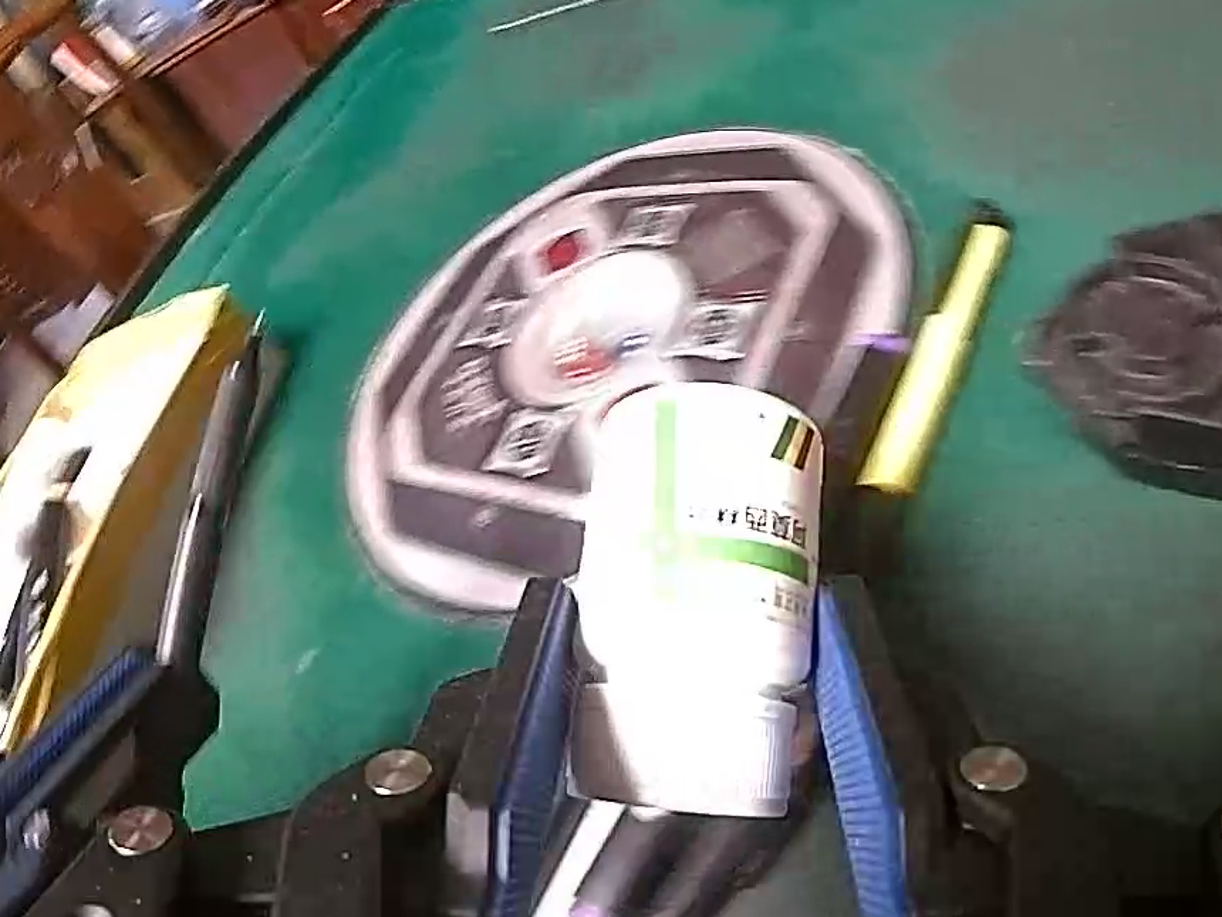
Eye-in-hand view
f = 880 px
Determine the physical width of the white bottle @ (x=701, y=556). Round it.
I'd say 0.03m.
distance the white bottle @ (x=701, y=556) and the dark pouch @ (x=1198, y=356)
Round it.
About 0.11m.
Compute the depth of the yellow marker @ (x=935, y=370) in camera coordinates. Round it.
Maybe 0.20m.
